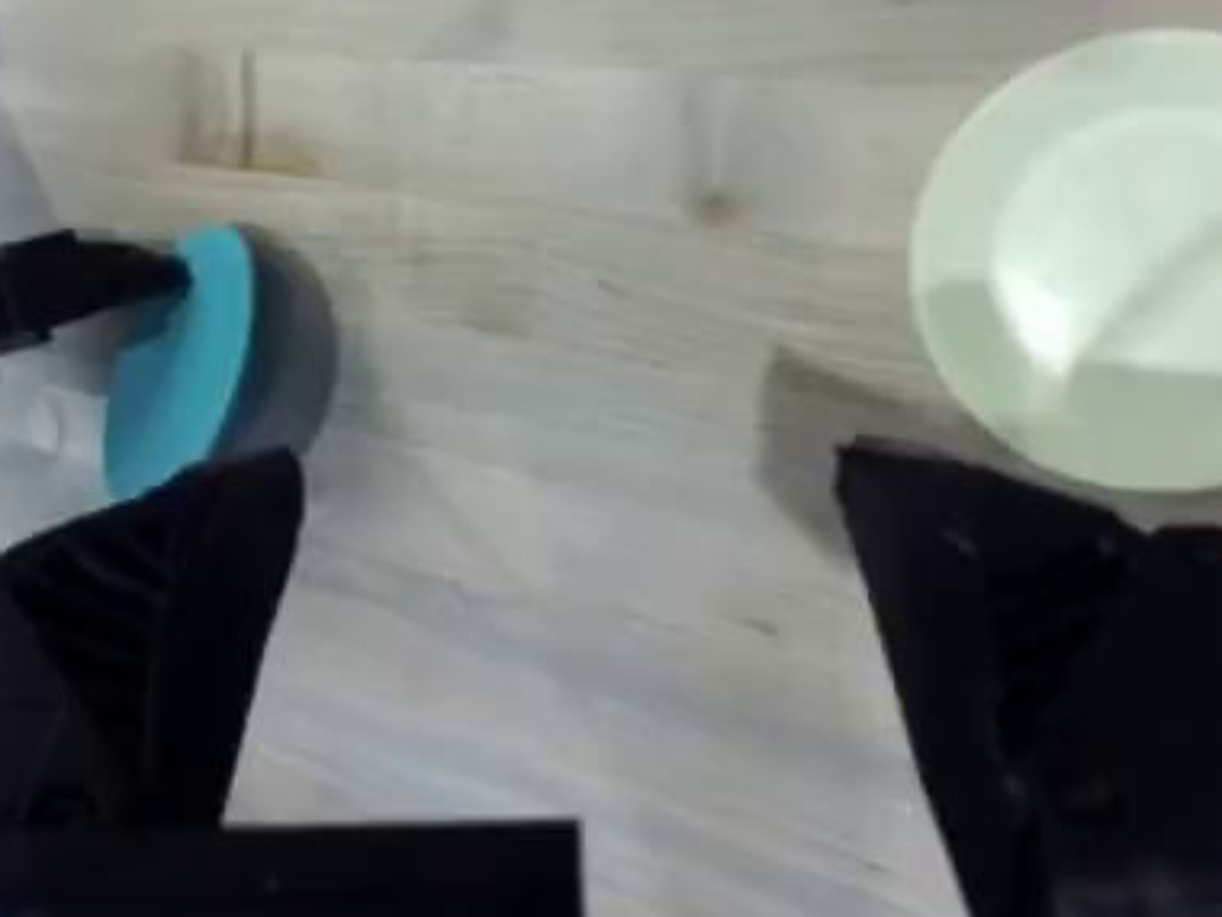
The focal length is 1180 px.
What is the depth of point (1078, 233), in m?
0.304
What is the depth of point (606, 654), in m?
0.393
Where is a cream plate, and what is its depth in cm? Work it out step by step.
Pixel: (1172, 236)
Opposite edges: (1170, 30), (1170, 490)
Span in pixels = 490 − 30 = 460 px
Real span ≈ 11.4 cm
Depth = focal length × real span / span in pixels = 1180 × 11.4 / 460 = 29.2 cm
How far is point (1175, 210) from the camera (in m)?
0.292
